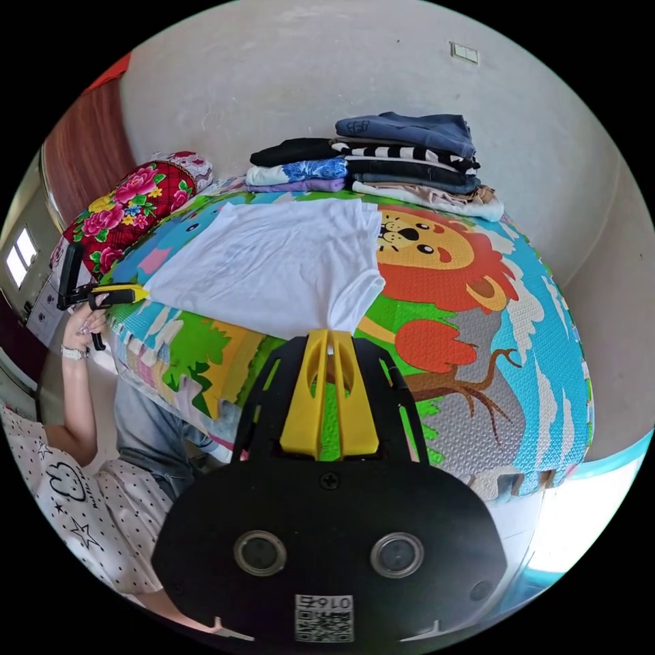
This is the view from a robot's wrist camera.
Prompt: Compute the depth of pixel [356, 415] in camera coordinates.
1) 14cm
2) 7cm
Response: 2)

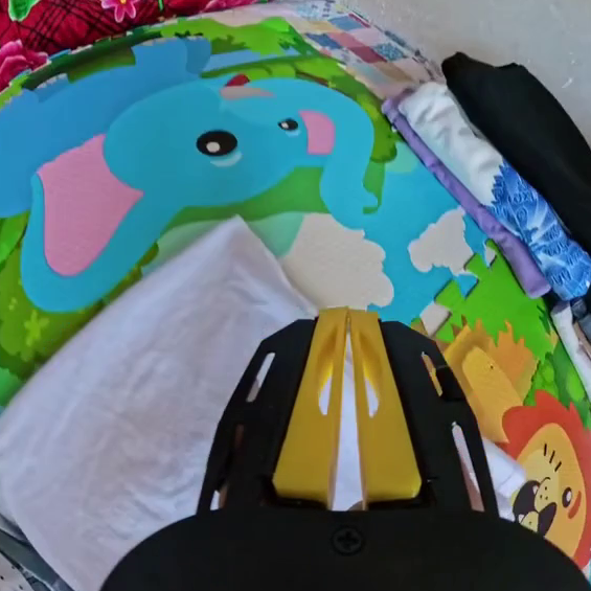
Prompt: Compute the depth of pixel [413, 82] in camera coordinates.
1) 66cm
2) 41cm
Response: 1)

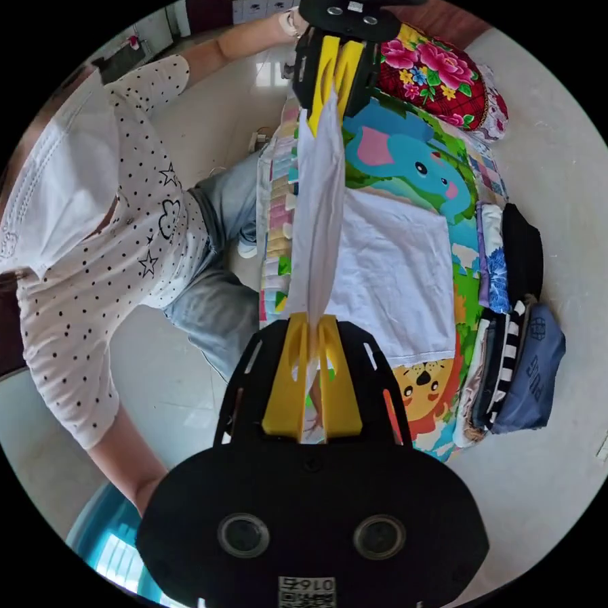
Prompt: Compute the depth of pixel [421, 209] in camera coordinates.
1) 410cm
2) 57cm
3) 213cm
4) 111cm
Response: 2)

